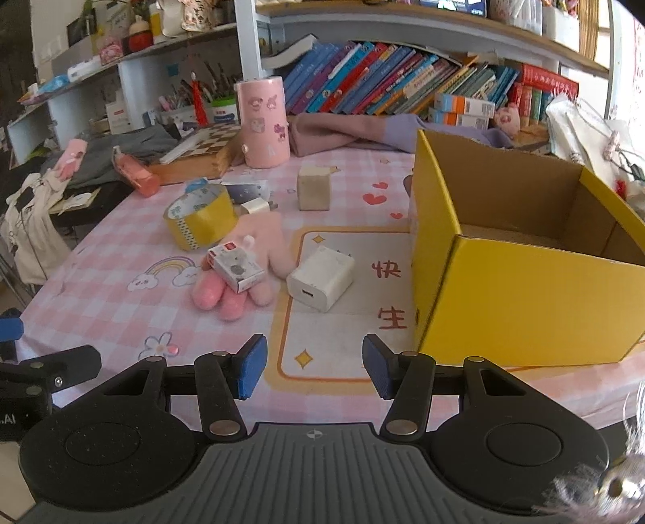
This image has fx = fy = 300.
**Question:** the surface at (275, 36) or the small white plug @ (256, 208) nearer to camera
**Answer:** small white plug @ (256, 208)

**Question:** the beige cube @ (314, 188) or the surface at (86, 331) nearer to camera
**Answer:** surface at (86, 331)

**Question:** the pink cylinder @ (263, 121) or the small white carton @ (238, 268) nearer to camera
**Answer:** small white carton

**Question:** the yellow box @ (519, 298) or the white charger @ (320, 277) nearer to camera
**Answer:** yellow box

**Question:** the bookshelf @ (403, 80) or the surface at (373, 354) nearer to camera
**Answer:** surface at (373, 354)

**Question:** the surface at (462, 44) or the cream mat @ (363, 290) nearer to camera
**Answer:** cream mat @ (363, 290)

